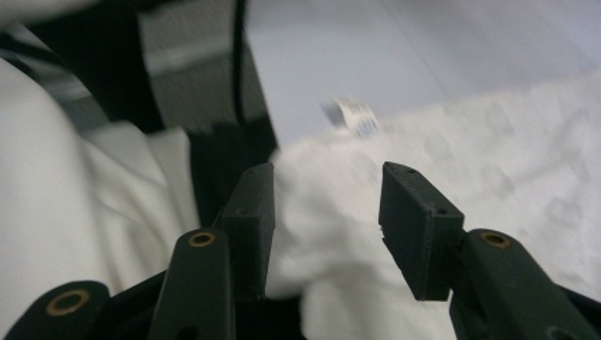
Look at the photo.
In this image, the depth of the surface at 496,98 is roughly 184 mm.
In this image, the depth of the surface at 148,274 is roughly 187 mm.
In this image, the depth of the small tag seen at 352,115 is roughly 189 mm.
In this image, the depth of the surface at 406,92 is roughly 193 mm.
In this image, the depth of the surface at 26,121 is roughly 210 mm.
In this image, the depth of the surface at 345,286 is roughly 144 mm.
